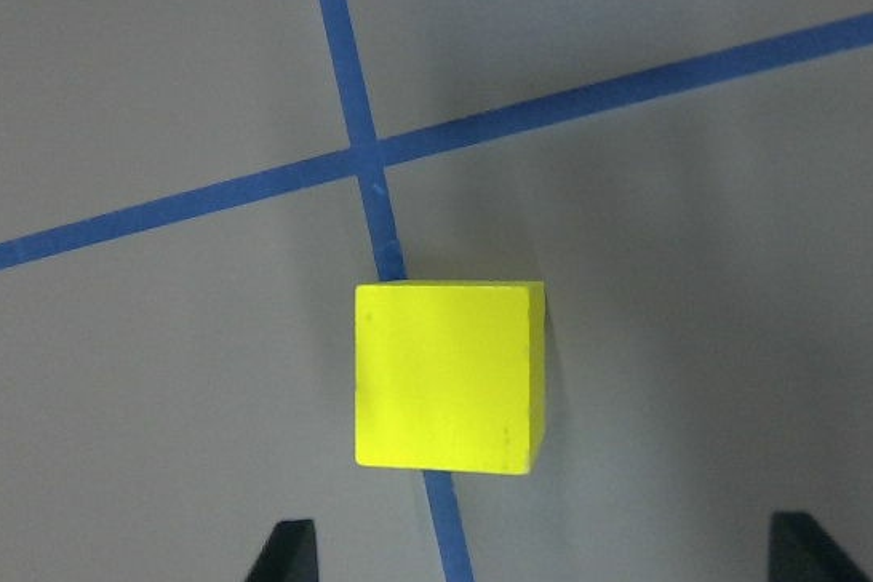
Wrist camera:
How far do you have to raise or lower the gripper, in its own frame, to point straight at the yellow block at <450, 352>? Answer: Up 29 millimeters.
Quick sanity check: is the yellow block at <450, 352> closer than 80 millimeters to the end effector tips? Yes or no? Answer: Yes.
